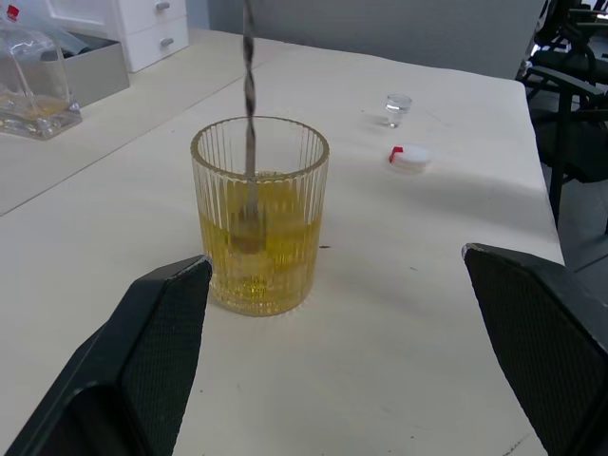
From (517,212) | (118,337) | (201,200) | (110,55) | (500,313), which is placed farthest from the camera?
(110,55)

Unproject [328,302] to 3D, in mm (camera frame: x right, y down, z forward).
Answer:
(15, 47, 235)

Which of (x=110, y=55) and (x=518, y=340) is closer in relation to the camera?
(x=518, y=340)

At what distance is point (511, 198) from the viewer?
1.103 feet

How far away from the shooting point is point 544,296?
68 mm

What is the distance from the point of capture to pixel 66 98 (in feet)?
1.19

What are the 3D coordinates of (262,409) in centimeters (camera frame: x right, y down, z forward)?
(-2.0, 8.7, 17.9)

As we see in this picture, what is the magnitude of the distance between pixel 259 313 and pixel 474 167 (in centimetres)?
27.4

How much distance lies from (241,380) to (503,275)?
148mm

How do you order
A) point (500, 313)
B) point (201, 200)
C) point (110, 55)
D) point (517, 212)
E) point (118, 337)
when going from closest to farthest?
point (118, 337) → point (500, 313) → point (201, 200) → point (517, 212) → point (110, 55)

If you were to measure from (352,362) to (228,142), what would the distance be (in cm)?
13.7

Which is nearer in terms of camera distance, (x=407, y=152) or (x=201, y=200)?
(x=201, y=200)

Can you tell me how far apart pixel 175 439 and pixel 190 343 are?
0.061 ft

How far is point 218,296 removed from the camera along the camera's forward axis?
225 mm

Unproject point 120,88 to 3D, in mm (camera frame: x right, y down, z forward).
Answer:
(-233, -175, 473)

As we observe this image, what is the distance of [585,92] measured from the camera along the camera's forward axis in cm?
100.0

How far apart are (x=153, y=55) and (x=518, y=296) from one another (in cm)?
58.8

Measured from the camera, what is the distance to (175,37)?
0.57 metres

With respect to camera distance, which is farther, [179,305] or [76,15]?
[76,15]

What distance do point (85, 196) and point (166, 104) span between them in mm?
199

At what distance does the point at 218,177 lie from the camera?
169 millimetres

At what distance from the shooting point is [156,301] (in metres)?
0.07

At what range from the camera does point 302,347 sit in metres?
0.21
